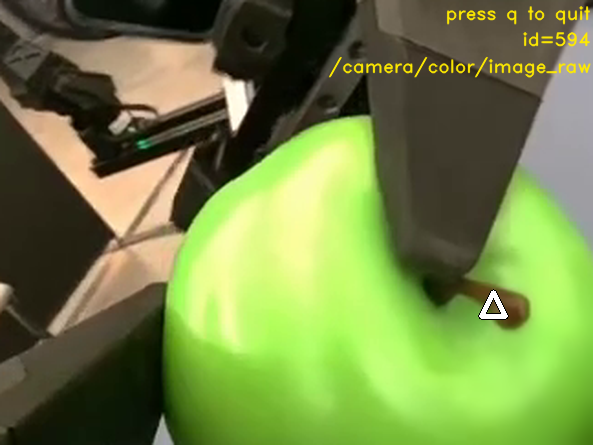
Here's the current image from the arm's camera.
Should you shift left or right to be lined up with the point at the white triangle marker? right
